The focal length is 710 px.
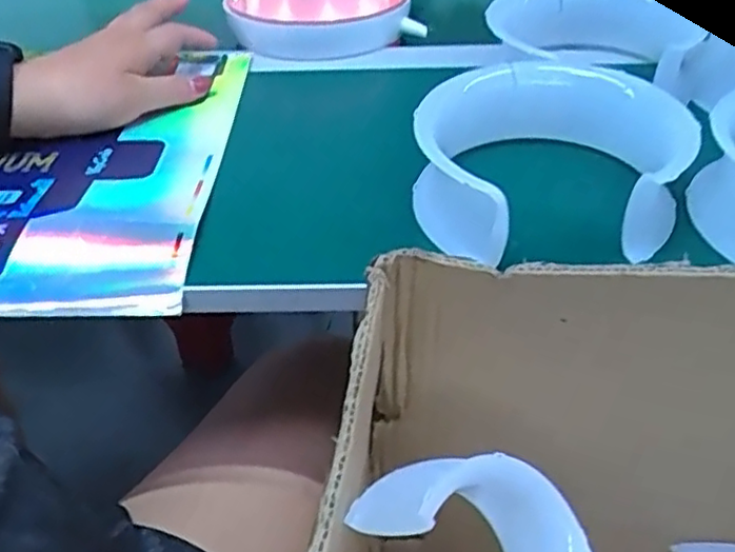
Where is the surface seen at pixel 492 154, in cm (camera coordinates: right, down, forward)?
(8.3, -8.0, 46.8)

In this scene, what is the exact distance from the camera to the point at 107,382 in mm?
1361

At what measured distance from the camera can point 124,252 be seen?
39.3 centimetres

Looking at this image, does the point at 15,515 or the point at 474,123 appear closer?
the point at 15,515

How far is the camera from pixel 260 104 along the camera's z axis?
58.5 centimetres

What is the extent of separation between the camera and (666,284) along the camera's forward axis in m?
0.316

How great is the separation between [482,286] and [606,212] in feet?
0.637

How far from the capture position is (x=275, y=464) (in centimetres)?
46.6

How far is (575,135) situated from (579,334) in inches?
6.23

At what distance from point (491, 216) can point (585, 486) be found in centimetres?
22.4

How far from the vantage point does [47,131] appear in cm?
46.5

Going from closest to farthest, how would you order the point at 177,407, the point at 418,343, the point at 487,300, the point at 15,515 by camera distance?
1. the point at 15,515
2. the point at 487,300
3. the point at 418,343
4. the point at 177,407

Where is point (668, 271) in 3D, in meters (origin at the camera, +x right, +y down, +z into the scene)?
(0.130, -0.002, 0.305)

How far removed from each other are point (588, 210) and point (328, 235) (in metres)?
0.202

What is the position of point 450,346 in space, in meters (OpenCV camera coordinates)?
(0.044, 0.037, 0.378)

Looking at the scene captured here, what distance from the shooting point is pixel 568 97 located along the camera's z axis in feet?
1.395

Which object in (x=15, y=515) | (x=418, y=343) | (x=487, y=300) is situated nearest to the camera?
(x=15, y=515)

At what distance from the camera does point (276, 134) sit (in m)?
0.585

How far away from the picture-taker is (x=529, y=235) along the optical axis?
52.8cm

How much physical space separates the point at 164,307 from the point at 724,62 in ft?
1.247

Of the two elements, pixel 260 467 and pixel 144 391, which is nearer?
pixel 260 467

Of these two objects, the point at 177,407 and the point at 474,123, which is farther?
the point at 177,407

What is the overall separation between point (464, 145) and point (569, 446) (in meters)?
0.200
